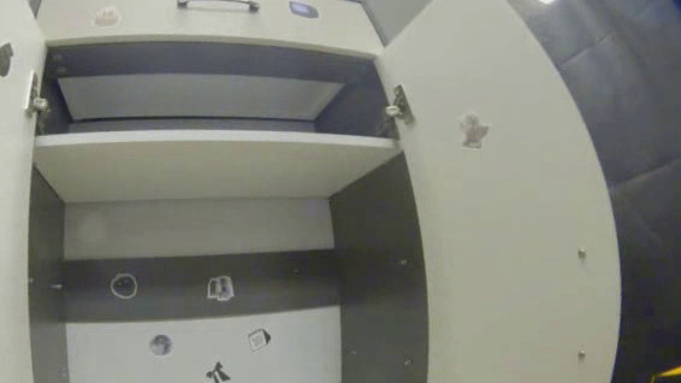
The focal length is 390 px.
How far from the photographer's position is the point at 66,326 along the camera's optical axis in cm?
46.1

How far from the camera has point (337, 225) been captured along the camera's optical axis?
2.423 ft

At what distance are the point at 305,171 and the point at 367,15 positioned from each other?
34.2 cm

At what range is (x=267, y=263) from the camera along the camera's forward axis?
2.197 ft

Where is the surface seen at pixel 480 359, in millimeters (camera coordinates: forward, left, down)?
(384, -179, 195)

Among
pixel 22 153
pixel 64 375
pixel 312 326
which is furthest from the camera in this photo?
pixel 312 326

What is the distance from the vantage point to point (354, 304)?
0.664 meters

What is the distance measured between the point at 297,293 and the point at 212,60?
1.551 feet

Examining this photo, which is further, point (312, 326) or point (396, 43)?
point (312, 326)

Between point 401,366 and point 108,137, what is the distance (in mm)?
530

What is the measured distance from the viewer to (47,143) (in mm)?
348

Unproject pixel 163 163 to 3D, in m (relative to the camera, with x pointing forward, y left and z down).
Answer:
(0.472, 0.233, -0.047)

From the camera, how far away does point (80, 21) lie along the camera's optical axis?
0.395m

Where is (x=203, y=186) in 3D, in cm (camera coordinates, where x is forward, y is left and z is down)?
(59.1, 21.8, -1.1)

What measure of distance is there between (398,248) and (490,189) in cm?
19.6

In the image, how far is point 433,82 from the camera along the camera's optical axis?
48.7cm

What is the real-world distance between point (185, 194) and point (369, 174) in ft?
1.029

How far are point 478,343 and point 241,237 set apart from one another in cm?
44.7

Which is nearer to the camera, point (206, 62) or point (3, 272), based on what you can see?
point (3, 272)

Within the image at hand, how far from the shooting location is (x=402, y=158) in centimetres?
56.2

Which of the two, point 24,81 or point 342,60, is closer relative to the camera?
point 24,81

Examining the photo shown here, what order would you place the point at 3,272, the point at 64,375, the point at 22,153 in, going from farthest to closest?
the point at 64,375 > the point at 22,153 > the point at 3,272

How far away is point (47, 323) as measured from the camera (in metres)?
0.372
